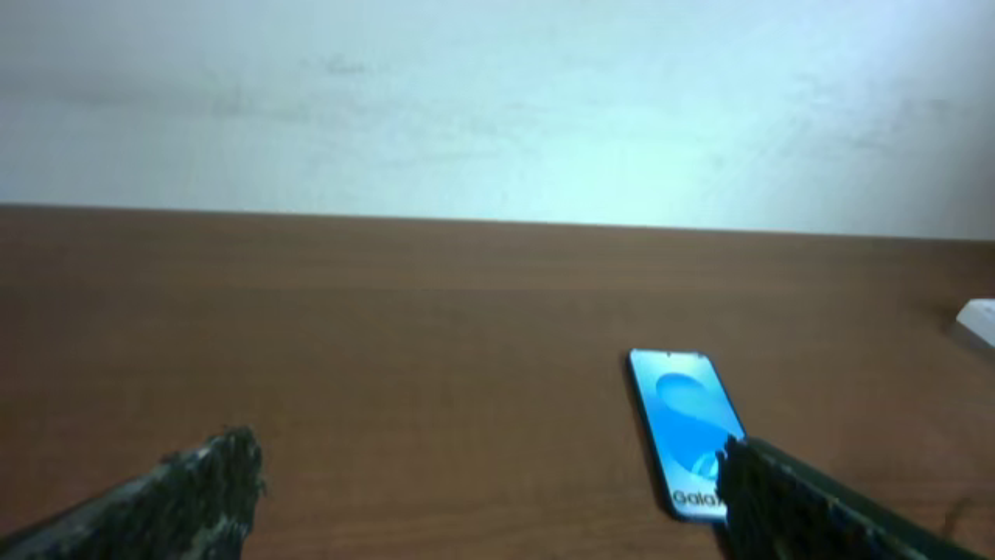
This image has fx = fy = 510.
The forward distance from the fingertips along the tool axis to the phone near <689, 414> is 23.8 cm.
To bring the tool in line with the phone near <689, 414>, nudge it right.
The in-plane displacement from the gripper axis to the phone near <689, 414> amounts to 15.0 cm right and 19.6 cm down.
